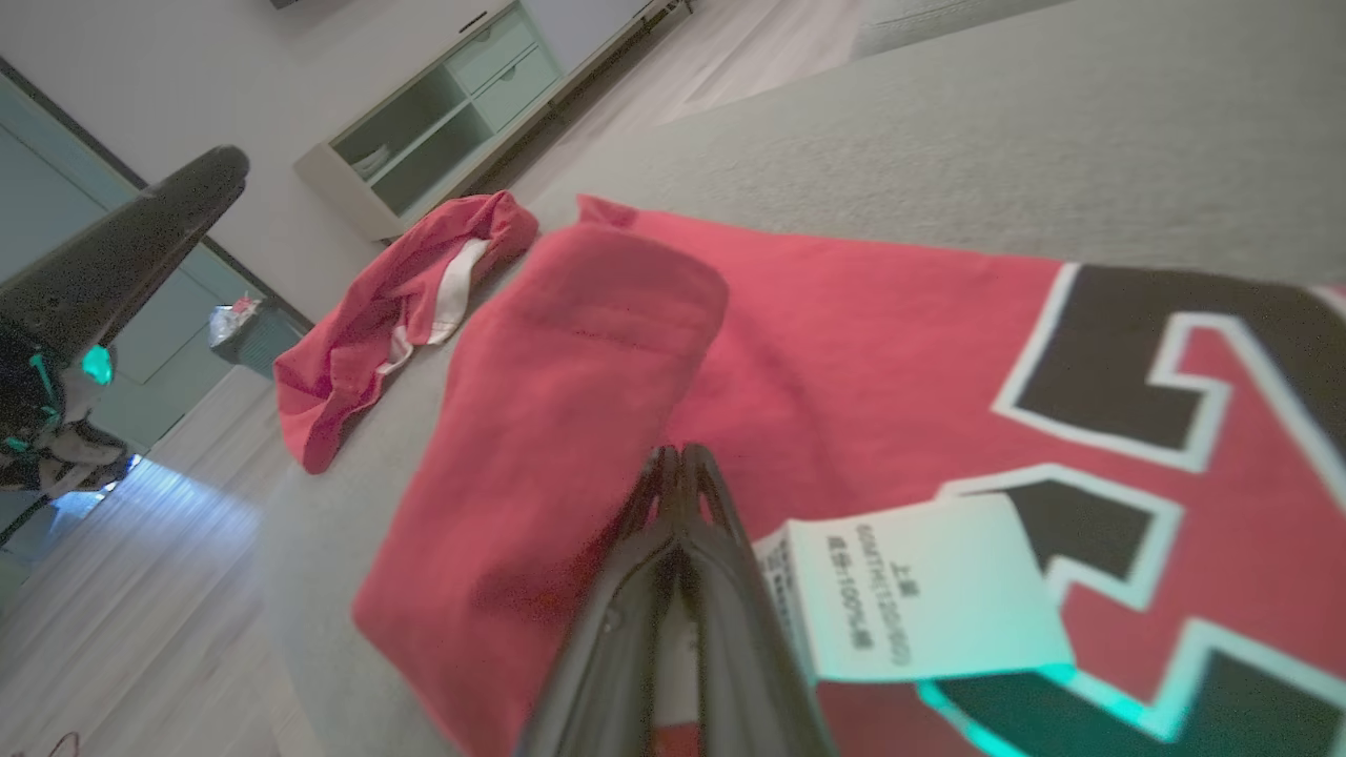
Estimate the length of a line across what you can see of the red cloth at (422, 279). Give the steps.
Real size ≈ 22.5 cm
Edges: (283, 433), (503, 191)
Apparent size = sqrt((503 - 283)^2 + (433 - 191)^2) = 327 px
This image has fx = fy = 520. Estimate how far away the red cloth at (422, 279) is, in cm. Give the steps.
Distance from the camera = focal length * real size / apparent size = 520 * 22.5 / 327 = 35.8 cm
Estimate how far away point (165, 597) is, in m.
1.380
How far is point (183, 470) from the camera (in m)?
1.943
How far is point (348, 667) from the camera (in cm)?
21.8
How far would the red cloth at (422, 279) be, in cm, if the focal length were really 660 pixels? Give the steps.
Distance from the camera = focal length * real size / apparent size = 660 * 22.5 / 327 = 45.4 cm
